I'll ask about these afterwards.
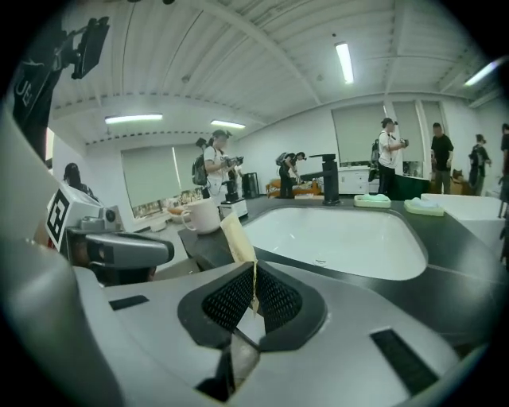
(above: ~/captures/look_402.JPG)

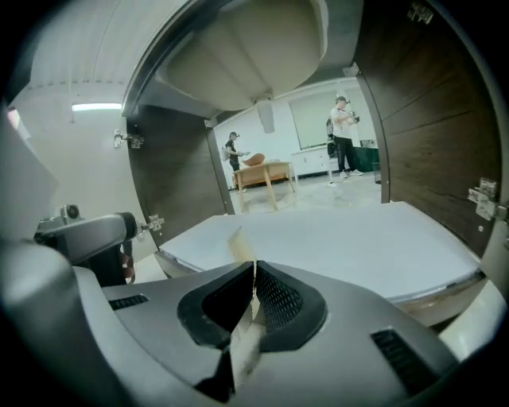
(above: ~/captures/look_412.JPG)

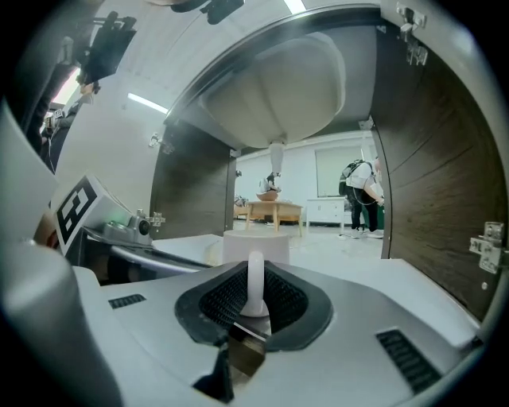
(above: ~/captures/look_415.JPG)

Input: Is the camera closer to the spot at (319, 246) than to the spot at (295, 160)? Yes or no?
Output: yes
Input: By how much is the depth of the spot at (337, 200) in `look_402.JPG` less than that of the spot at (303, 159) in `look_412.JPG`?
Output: 2.61 meters
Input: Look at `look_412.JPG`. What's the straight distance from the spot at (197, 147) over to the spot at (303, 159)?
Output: about 3.09 meters
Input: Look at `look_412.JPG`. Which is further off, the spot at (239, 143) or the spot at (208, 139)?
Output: the spot at (239, 143)
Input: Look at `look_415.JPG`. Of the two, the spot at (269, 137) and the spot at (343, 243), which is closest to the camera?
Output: the spot at (269, 137)
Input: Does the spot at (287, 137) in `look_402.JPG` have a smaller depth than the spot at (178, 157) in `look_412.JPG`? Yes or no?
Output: no
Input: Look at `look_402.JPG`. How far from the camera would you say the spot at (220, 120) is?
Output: about 2.74 meters
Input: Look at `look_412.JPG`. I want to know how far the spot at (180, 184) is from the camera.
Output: about 0.44 meters
